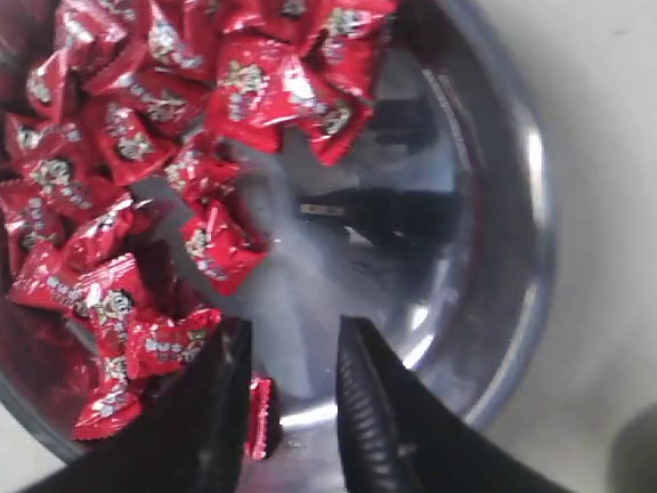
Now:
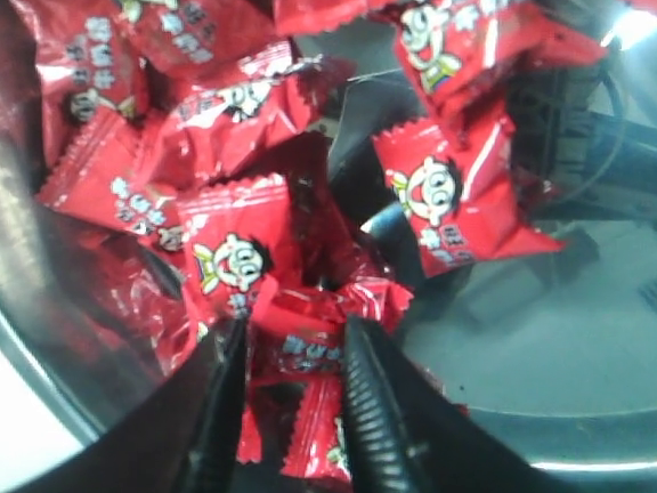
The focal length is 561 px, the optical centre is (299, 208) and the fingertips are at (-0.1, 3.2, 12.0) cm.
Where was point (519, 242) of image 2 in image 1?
[240, 254]
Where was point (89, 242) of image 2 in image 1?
[43, 333]
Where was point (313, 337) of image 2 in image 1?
[161, 338]
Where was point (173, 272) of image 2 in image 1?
[90, 337]
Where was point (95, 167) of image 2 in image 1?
[37, 272]
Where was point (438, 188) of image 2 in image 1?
[200, 240]
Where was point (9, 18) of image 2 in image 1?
out of view
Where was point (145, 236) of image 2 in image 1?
[68, 308]
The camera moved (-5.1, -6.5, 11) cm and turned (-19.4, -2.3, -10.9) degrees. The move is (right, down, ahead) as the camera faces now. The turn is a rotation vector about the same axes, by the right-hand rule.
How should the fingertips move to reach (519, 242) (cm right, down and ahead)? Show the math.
Match in image 1: (240, 254)
Lens distortion: small
Corrected for the turn = (240, 254) rotated by (19.4, 2.3, 10.9) degrees = (272, 52)
Parallax in x = 272 - 519 = -247 px
Pixels from centre = 272 - 299 = -27 px
Depth = (focal length * move right - pixels from centre * move ahead) / parallax = (561 * (-5.1) - (-27) * 11) / (-247) = (-2861.1 - (-297)) / (-247) = -2564.1 / (-247) = 10.4 cm
Right of the camera = (x - centre x) * depth / focal length = (519 - 299) * 10.4 / 561 = 4.1 cm
Down from the camera = (y - centre y) * depth / focal length = (242 - 208) * 10.4 / 561 = 0.6 cm
Offset = (right, down, depth) - fingertips = (4.1, 0.6, 10.4) - (-0.1, 3.2, 12.0) = (4.2, -2.6, -1.6) cm
Would closing now pinch that exact spot? no
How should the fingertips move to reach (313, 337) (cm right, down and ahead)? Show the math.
Match in image 1: (161, 338)
Lens distortion: small
Corrected for the turn = (161, 338) rotated by (19.4, 2.3, 10.9) degrees = (183, 121)
Parallax in y = 121 - 337 = -216 px
Pixels from centre = 121 - 208 = -87 px
Depth = (focal length * move down - pixels from centre * move ahead) / parallax = (561 * (-6.5) - (-87) * 11) / (-216) = (-3646.5 - (-957)) / (-216) = -2689.5 / (-216) = 12.5 cm
Right of the camera = (x - centre x) * depth / focal length = (313 - 299) * 12.5 / 561 = 0.3 cm
Down from the camera = (y - centre y) * depth / focal length = (337 - 208) * 12.5 / 561 = 2.9 cm
Offset = (right, down, depth) - fingertips = (0.3, 2.9, 12.5) - (-0.1, 3.2, 12.0) = (0.4, -0.3, 0.5) cm
Would closing now pinch that exact spot? maybe
